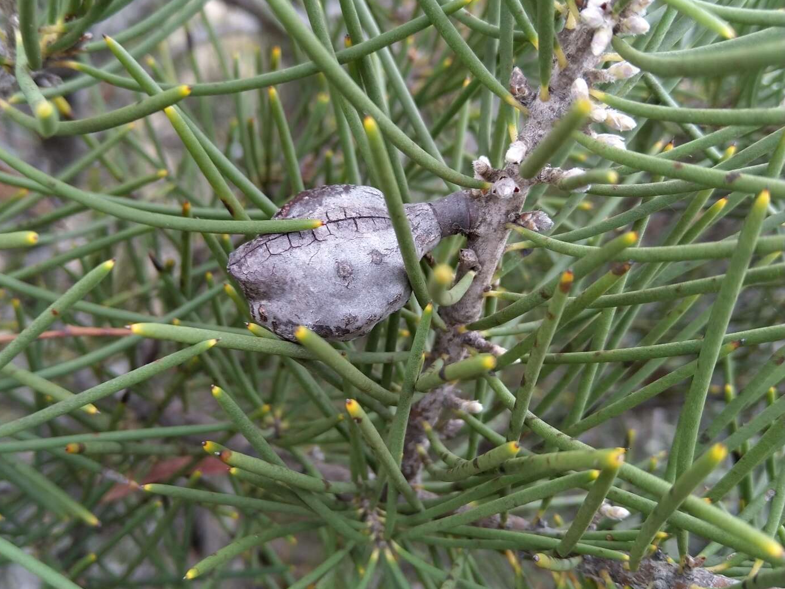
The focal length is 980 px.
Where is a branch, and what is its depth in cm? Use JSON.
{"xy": [533, 130], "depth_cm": 12.0}
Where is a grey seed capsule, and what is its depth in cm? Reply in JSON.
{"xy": [338, 260], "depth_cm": 11.3}
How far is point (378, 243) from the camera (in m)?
0.12
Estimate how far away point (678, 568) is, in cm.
12.0
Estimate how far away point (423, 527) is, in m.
0.13
